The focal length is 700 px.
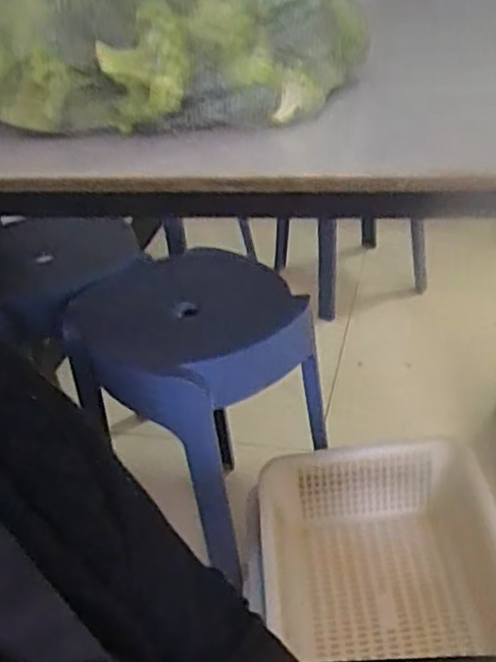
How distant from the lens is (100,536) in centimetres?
25.6

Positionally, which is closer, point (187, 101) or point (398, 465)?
point (187, 101)

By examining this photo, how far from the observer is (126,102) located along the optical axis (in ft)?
1.652

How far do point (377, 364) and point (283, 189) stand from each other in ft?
3.458

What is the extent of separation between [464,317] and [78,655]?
4.913 feet

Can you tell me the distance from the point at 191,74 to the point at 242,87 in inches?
1.37

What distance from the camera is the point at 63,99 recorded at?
1.643 feet

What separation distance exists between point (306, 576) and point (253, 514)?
0.378 feet

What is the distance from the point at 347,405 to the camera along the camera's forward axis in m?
1.534

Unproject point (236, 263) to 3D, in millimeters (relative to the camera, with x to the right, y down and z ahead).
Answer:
(-13, -86, 947)

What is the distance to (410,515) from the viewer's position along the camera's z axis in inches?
37.37

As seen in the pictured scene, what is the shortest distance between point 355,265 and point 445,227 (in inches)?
15.67

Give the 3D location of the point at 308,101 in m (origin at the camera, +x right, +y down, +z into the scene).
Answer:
(0.044, -0.158, 0.512)

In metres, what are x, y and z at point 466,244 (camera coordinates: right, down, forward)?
(0.482, -0.188, 1.540)

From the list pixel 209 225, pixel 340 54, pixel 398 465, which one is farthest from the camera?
pixel 209 225

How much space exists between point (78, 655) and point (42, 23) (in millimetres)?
419

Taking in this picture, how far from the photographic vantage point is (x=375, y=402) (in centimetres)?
150.1

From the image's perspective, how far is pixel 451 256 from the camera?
1569 millimetres

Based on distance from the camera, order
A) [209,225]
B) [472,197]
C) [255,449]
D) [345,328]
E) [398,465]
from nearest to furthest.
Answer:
[472,197] → [398,465] → [255,449] → [345,328] → [209,225]

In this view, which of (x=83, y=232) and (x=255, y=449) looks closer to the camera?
(x=83, y=232)

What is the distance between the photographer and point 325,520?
38.40 inches

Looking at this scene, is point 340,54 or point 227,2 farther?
point 340,54

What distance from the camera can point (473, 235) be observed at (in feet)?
5.005
